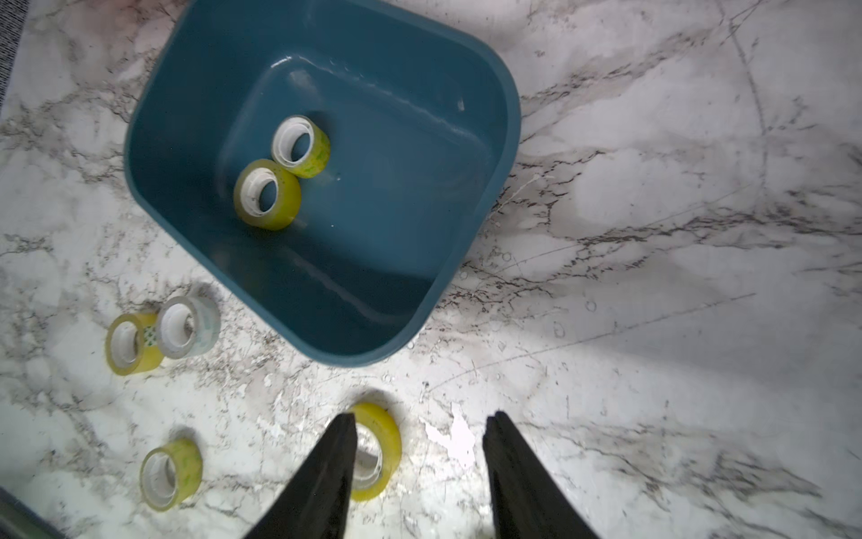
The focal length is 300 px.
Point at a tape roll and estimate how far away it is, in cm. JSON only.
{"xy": [265, 173], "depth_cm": 23.3}
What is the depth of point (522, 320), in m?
0.185
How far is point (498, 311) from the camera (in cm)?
18.9
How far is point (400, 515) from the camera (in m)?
0.192
